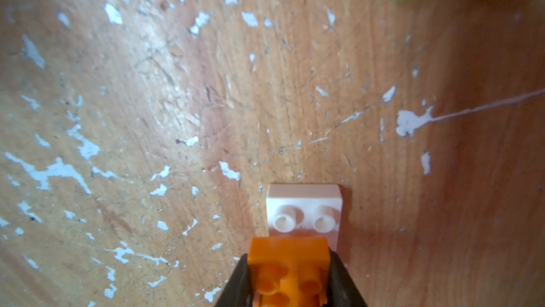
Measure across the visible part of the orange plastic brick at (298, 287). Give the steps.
True size ~ 2.7 cm
Opposite edges: (253, 287), (325, 287)
Apparent size = 325 - 253 = 72 px
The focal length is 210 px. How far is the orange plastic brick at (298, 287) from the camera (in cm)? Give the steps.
Distance from the camera = focal length * true size / apparent size = 210 * 2.7 / 72 = 7.9 cm
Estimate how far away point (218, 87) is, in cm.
8.1
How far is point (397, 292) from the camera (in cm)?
13.2
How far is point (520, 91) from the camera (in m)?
0.079
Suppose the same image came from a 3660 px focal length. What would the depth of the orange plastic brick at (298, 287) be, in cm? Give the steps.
Distance from the camera = focal length * true size / apparent size = 3660 * 2.7 / 72 = 137.2 cm
